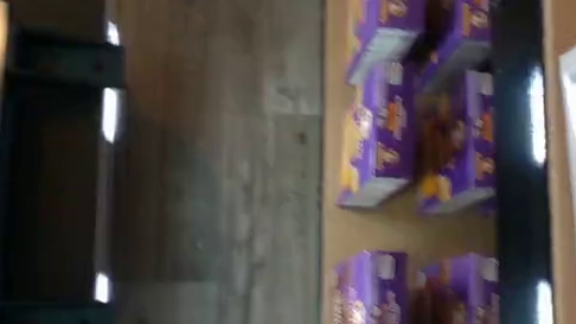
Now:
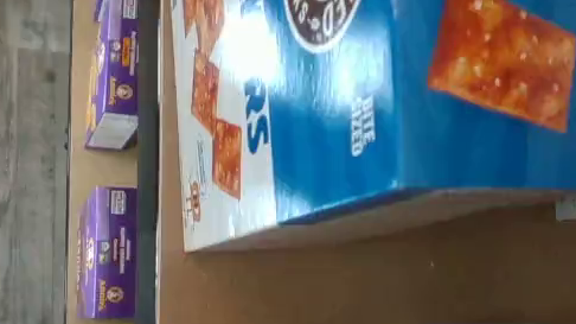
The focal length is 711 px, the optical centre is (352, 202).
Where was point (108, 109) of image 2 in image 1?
[375, 174]
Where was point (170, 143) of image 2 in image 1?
[568, 249]
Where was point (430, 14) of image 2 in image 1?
out of view
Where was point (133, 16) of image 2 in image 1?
[396, 82]
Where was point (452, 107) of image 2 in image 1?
out of view
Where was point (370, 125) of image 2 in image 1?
out of view
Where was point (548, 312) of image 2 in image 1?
out of view
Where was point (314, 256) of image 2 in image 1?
out of view
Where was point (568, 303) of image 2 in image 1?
out of view
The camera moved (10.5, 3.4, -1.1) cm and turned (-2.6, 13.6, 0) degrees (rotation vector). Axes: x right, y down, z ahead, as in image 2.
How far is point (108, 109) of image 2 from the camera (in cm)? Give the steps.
Same point in image 1: (375, 174)
Lens distortion: small
Corrected for the turn = (375, 174) rotated by (2.6, -13.6, 0) degrees = (204, 141)
Disparity in x = 204 - 108 = 96 px
Pixels from centre = 204 - 352 = -148 px
Depth = (focal length · move right - pixels from centre · move ahead) / disparity = (711 · 10.5 - (-148) · (-1.1)) / 96 = (7465.5 - 162.8) / 96 = 7302.7 / 96 = 76.1 cm
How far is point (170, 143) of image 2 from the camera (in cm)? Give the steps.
Same point in image 1: (568, 249)
Lens distortion: small
Corrected for the turn = (568, 249) rotated by (2.6, -13.6, 0) degrees = (393, 215)
Disparity in x = 393 - 170 = 223 px
Pixels from centre = 393 - 352 = 41 px
Depth = (focal length · move right - pixels from centre · move ahead) / disparity = (711 · 10.5 - 41 · (-1.1)) / 223 = (7465.5 - (-45.1)) / 223 = 7510.6 / 223 = 33.7 cm
